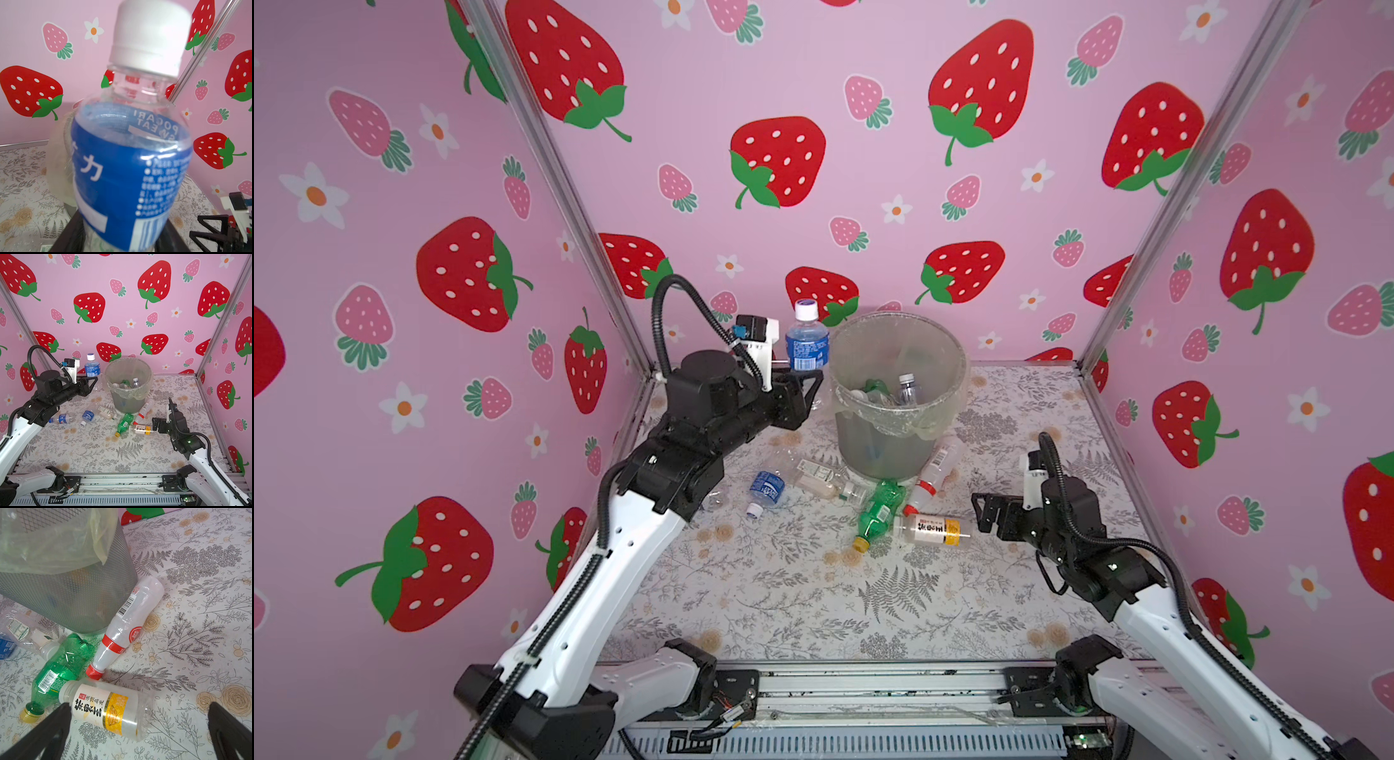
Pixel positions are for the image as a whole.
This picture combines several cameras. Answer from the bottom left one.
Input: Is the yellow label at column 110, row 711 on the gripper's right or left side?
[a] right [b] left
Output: [b]
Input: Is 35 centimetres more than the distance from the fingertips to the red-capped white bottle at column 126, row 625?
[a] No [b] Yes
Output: [b]
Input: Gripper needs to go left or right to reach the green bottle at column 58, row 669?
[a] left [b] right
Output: [a]
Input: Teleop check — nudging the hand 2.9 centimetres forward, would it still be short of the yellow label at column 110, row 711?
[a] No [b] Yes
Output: [b]
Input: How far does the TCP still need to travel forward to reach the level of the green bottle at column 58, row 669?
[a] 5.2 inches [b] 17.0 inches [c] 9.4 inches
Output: [a]
